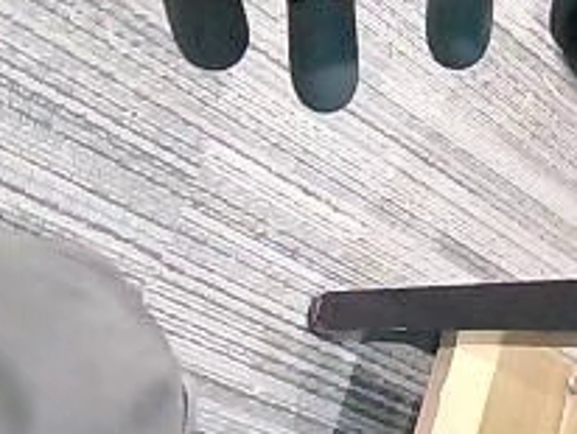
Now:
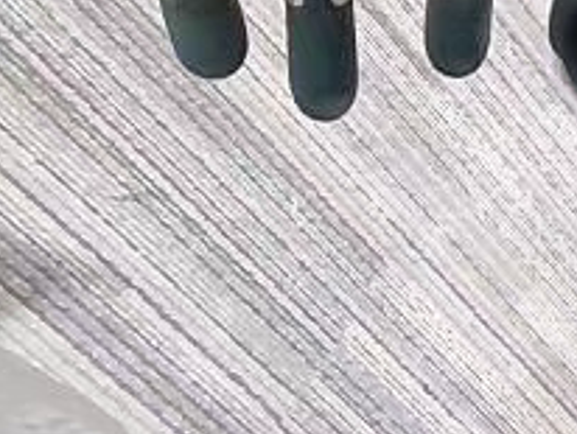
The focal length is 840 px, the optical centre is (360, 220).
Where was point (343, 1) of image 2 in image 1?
on the gripper
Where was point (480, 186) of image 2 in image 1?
out of view
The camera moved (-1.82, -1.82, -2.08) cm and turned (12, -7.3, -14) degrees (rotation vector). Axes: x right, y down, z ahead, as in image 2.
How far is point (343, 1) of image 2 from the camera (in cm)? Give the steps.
Match in image 1: it moves with the camera, so can't triangulate
Estimated depth ≈ 16.3 cm
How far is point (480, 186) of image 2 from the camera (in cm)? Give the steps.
Match in image 1: out of view, so can't triangulate
Estimated depth ≈ 56.5 cm
